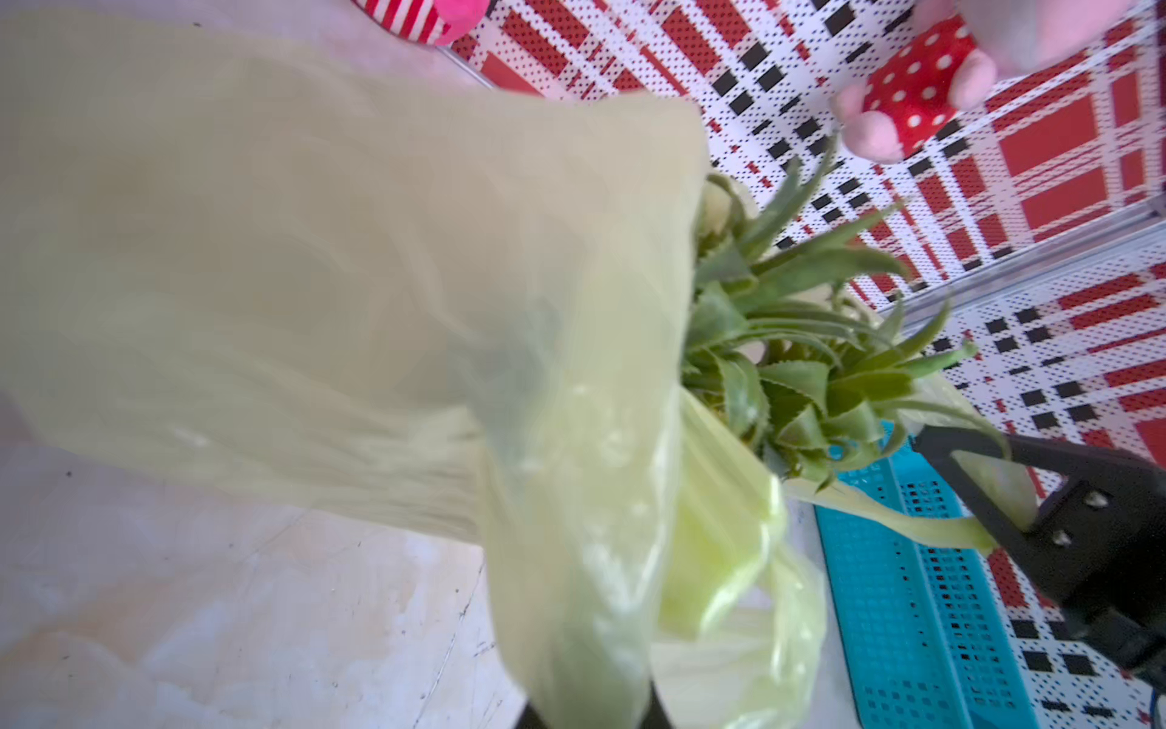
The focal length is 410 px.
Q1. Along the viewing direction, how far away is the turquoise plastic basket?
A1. About 386 mm.

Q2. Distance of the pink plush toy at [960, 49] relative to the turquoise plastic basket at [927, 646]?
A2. The distance is about 482 mm.

